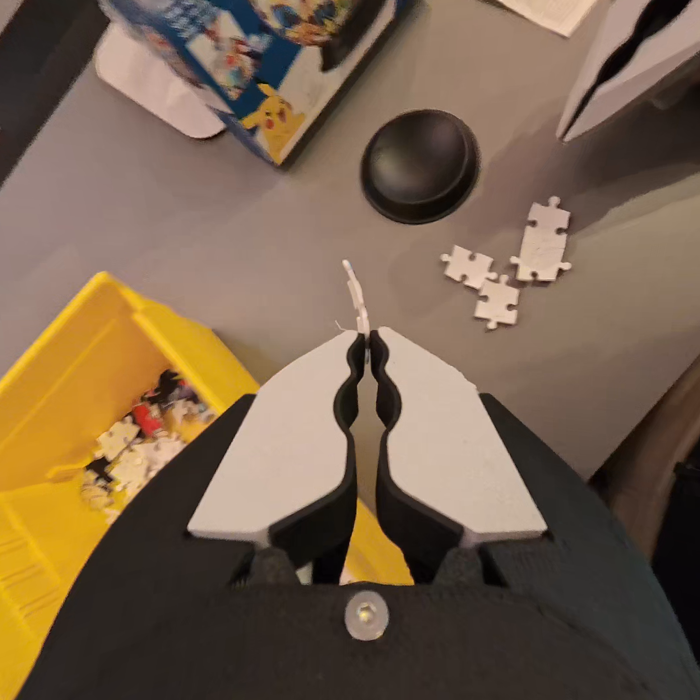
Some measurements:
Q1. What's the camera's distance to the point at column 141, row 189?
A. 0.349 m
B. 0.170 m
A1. A

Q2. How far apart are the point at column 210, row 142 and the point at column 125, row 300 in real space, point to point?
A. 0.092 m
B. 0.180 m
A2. B

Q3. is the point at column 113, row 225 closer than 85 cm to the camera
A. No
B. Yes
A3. B

